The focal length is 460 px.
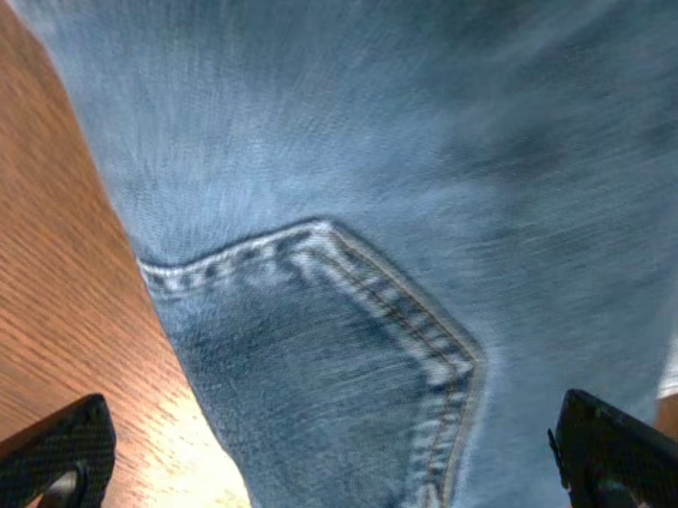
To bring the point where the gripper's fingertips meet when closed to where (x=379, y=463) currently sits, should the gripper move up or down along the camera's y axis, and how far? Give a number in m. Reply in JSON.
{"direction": "down", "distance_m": 0.032}

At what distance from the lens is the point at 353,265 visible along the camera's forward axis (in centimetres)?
11.6

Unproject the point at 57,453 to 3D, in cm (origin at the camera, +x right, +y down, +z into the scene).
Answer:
(-4.8, 3.4, 7.7)

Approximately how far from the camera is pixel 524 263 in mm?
132

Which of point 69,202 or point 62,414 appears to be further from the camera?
point 69,202

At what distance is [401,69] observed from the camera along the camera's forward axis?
92 millimetres

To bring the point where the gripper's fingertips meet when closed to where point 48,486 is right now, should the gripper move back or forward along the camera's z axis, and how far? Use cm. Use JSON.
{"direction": "back", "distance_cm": 2.0}

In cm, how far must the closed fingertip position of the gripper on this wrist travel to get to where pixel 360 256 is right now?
4.0

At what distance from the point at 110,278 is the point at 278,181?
76 millimetres

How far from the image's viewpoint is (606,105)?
0.12 m

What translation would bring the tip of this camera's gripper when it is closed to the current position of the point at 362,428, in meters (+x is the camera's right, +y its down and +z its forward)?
(0.008, 0.018, 0.042)

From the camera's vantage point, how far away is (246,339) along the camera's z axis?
0.12m

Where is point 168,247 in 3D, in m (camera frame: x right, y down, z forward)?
(-0.039, -0.001, 0.105)

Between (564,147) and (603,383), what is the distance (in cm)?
10.0

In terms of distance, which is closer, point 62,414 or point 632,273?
point 62,414

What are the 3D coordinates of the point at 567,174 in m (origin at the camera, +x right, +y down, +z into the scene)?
(0.063, -0.022, 0.126)

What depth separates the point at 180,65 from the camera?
0.268ft

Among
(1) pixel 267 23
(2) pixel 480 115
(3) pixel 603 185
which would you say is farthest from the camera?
(3) pixel 603 185

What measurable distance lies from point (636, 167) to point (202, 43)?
130 mm

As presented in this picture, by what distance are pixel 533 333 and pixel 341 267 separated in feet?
0.23

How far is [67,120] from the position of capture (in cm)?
12.6

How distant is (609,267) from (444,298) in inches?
2.55

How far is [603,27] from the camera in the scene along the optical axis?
0.11m

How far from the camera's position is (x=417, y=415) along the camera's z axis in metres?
0.14

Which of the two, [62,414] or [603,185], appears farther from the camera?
[603,185]

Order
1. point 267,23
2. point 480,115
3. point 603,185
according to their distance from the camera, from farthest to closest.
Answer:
point 603,185 → point 480,115 → point 267,23
